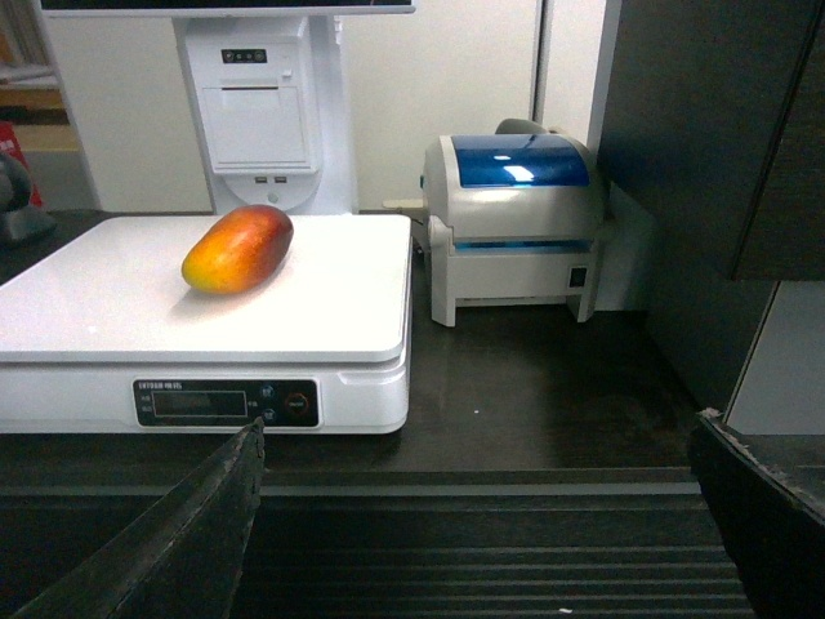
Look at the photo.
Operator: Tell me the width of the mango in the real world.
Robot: 0.060 m
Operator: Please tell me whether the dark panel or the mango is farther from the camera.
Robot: the mango
